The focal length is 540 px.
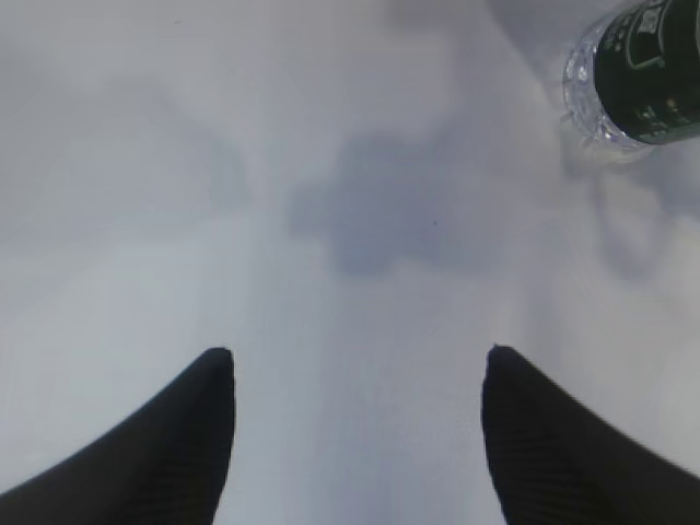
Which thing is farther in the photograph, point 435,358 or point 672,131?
point 435,358

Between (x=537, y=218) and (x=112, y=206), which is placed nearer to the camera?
(x=112, y=206)

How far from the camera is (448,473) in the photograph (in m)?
0.253

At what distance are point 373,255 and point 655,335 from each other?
150mm

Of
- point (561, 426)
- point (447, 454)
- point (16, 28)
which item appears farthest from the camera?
point (447, 454)

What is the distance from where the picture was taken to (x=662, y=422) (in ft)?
0.897

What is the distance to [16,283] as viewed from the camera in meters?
0.215

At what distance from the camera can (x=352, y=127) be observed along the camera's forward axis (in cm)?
23.7

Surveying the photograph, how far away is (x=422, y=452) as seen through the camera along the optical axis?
250 mm

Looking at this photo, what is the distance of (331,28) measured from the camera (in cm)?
23.4

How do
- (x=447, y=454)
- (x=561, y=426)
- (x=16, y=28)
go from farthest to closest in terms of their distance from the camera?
(x=447, y=454) → (x=16, y=28) → (x=561, y=426)

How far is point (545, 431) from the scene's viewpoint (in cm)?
8.8

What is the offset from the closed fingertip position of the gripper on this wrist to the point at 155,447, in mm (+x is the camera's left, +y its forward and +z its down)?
(30, -42, -2)

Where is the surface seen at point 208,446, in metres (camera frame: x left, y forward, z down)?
(0.026, 0.099, 0.037)

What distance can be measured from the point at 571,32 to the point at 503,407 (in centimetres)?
21.1

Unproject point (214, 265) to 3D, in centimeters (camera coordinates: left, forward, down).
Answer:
(5.8, 22.9, 0.9)

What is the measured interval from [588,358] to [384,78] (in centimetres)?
16.6

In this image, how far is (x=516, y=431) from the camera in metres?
0.100

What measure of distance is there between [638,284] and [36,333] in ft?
0.894

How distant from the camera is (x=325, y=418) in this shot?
24.1 cm

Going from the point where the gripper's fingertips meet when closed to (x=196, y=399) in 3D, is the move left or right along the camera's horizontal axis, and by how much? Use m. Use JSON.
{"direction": "left", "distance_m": 0.029}

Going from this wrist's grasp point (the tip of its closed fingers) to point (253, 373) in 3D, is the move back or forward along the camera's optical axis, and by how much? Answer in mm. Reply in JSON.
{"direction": "forward", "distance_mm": 113}

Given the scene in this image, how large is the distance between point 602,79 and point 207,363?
200mm

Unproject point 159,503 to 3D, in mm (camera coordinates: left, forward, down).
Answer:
(27, 76, 36)

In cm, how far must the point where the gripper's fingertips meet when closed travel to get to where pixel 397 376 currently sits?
13.0

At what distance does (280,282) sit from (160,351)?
57 millimetres
